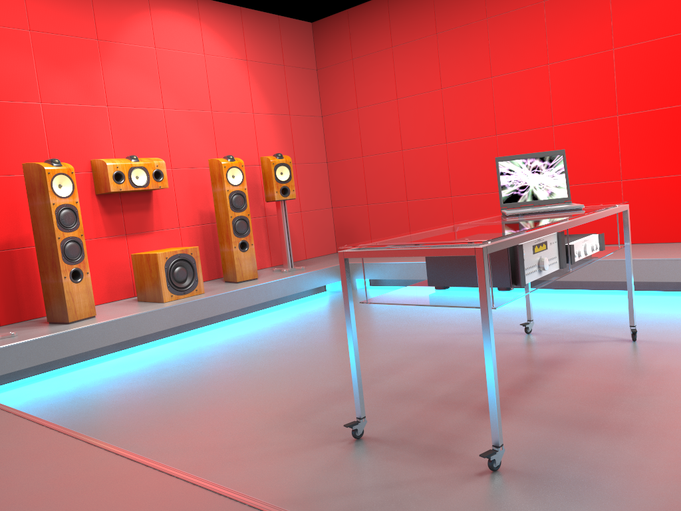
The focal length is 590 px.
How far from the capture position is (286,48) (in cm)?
604

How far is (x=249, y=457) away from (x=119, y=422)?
809mm

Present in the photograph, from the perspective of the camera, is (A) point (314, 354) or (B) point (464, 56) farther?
(B) point (464, 56)

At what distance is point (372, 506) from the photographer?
1.64 m

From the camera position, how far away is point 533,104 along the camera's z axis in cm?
495

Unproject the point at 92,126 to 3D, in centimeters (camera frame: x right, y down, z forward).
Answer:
(-187, -97, 446)

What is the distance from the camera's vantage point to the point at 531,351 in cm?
293

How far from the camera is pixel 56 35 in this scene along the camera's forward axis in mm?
4270

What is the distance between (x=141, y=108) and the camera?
15.7ft

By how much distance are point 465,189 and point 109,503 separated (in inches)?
182

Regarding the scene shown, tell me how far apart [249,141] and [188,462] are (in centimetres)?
403

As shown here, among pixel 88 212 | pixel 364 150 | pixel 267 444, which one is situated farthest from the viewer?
pixel 364 150

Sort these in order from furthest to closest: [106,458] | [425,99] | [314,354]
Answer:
[425,99] → [314,354] → [106,458]

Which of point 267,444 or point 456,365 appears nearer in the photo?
point 267,444

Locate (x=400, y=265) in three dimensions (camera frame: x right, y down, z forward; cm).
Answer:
(51, 9, 508)

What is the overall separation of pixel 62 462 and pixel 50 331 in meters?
2.24

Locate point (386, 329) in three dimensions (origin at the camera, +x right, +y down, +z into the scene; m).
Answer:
(0.29, 0.47, 3.73)

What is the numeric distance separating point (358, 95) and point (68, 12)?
2800 millimetres

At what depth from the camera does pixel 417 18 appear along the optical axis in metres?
5.52

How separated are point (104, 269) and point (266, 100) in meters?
2.36

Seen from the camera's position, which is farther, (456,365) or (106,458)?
(456,365)

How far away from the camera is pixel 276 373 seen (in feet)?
9.95

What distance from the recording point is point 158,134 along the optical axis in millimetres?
4894
